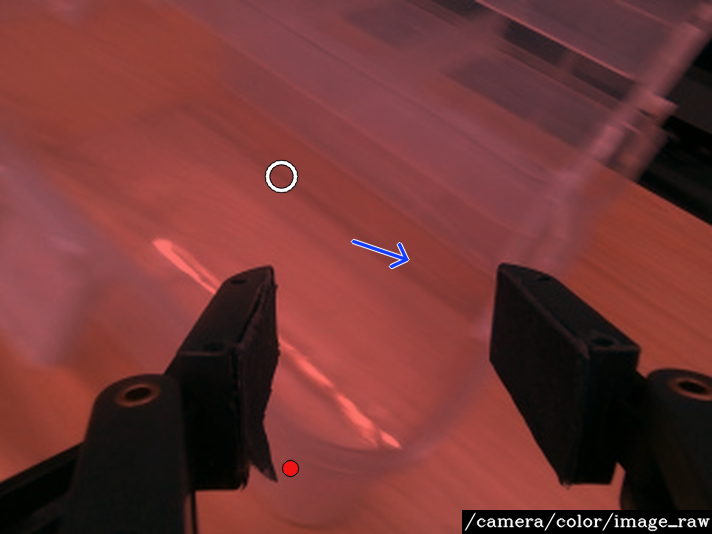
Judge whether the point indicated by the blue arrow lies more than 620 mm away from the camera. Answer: nope
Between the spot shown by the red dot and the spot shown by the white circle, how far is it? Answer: About 211 mm.
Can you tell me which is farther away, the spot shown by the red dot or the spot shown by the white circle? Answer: That's the spot shown by the white circle.
